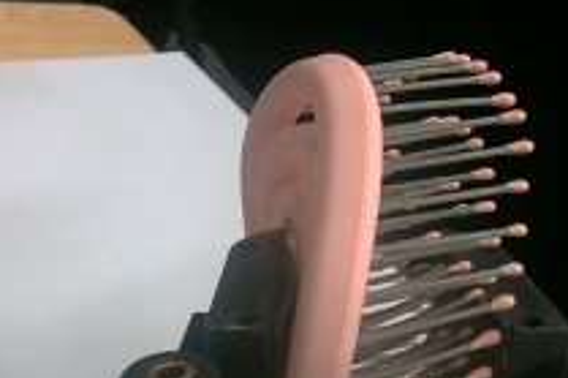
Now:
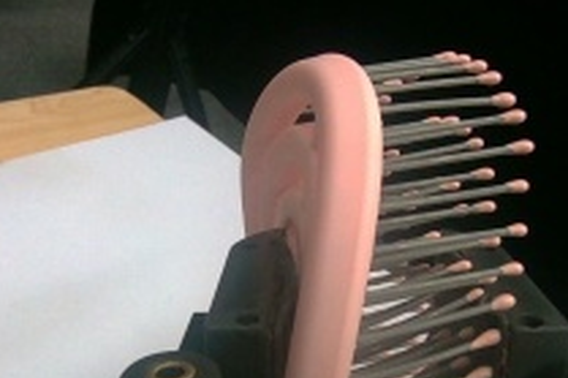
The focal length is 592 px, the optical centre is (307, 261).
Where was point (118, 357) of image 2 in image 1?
[63, 308]
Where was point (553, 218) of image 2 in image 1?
[547, 228]
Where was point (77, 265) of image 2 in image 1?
[31, 194]
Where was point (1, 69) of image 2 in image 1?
out of view
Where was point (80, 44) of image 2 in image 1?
out of view
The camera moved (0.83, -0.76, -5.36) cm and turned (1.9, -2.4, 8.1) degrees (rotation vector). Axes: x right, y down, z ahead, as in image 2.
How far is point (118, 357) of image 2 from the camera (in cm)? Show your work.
In image 1: (63, 308)
Lens distortion: small
Corrected for the turn = (63, 308) rotated by (-1.9, 2.4, -8.1) degrees = (101, 359)
Disparity in x = 101 − 118 = -17 px
Pixels from centre = 101 − 307 = -206 px
Depth = (focal length × move right − pixels from centre × move ahead) ÷ disparity = (592 × 0.83 − (-206) × (-5.36)) ÷ (-17) = (491.36 − 1104.16) ÷ (-17) = -612.8 ÷ (-17) = 36.0 cm
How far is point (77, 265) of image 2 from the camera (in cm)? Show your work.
In image 1: (31, 194)
Lens distortion: small
Corrected for the turn = (31, 194) rotated by (-1.9, 2.4, -8.1) degrees = (56, 252)
Disparity in x = 56 − 77 = -21 px
Pixels from centre = 56 − 307 = -251 px
Depth = (focal length × move right − pixels from centre × move ahead) ÷ disparity = (592 × 0.83 − (-251) × (-5.36)) ÷ (-21) = (491.36 − 1345.36) ÷ (-21) = -854 ÷ (-21) = 40.7 cm
